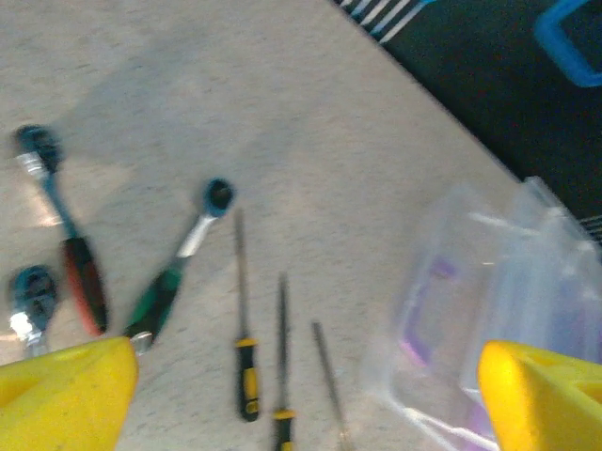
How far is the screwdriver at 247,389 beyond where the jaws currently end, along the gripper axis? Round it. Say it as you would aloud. twelve centimetres
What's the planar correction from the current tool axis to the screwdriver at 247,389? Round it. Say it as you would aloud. four centimetres left, then seventeen centimetres down
